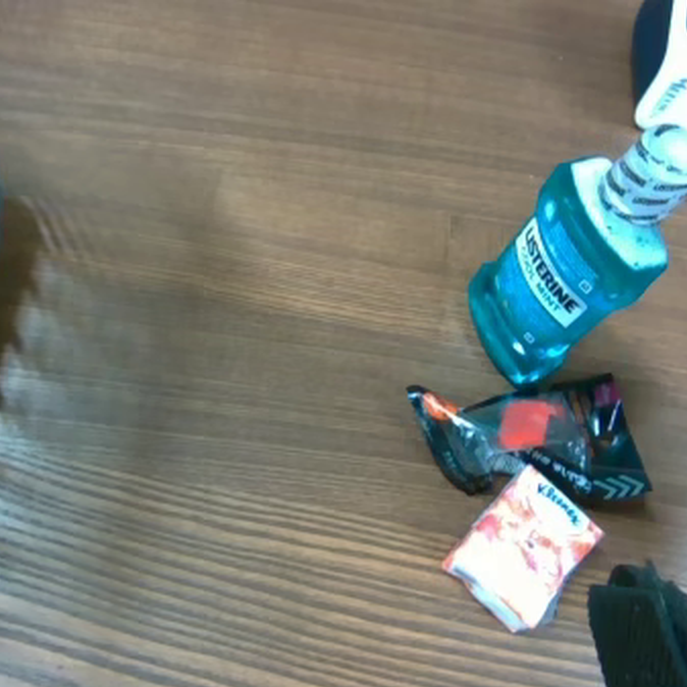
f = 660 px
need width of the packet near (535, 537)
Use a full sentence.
The packet near (535, 537) measures 2.1 inches across.
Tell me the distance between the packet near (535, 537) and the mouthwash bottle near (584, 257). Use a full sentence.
The segment joining the packet near (535, 537) and the mouthwash bottle near (584, 257) has a length of 5.7 inches.
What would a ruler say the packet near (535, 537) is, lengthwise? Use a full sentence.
Along its longest axis, the packet near (535, 537) measures 2.9 inches.
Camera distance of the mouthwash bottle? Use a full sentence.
The depth of the mouthwash bottle is 12.4 inches.
